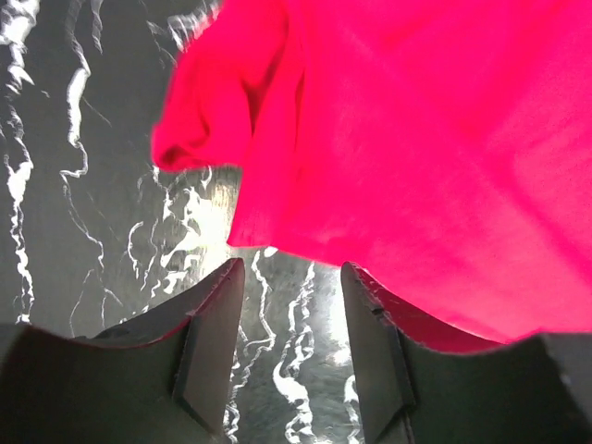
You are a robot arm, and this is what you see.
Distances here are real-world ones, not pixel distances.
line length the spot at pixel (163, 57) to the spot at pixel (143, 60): 0.5 inches
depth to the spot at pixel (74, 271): 9.9 inches
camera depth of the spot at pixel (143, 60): 9.0 inches
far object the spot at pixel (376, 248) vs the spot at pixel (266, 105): the spot at pixel (376, 248)
